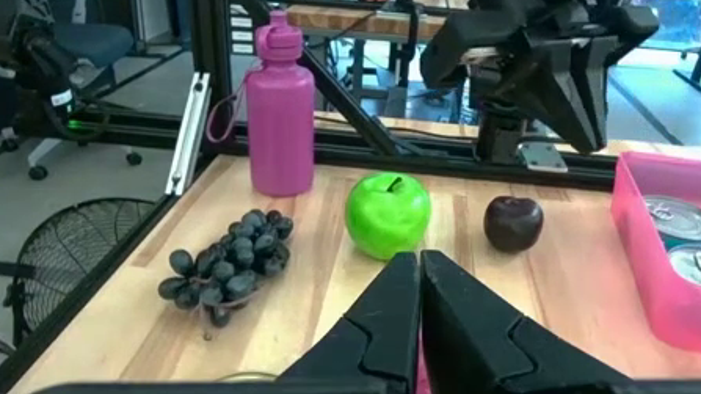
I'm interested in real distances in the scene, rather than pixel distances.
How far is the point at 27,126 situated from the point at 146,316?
0.434 meters

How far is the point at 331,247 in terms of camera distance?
50.2cm

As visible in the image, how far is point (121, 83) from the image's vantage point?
3051mm

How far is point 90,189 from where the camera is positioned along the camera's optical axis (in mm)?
2242

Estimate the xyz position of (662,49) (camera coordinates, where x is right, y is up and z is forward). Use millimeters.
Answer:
(2572, 1215, 4029)

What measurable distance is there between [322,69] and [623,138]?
284.8 centimetres

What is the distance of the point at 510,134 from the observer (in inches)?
24.03

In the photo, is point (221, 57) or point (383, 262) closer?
point (383, 262)

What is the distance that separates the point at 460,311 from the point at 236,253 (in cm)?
36.5

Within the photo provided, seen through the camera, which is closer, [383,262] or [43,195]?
[383,262]

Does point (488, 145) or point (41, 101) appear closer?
point (488, 145)

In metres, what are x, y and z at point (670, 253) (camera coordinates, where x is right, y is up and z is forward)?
(0.294, -0.052, 0.451)

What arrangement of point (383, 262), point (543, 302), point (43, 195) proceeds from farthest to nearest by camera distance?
1. point (43, 195)
2. point (383, 262)
3. point (543, 302)

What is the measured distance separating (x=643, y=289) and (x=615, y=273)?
0.039 metres

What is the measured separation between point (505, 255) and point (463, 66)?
0.230 metres

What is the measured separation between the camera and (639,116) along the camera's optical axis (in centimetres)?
326.1

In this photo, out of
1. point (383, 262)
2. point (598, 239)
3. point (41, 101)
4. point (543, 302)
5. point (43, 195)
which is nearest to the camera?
point (543, 302)

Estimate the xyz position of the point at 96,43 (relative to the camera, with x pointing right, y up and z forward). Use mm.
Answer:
(-1083, 659, 2236)

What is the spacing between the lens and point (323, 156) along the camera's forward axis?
0.659 metres

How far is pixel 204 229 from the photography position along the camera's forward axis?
522 mm

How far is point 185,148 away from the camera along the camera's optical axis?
1.949ft

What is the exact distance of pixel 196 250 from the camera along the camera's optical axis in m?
0.490

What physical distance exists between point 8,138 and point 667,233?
2.810 metres
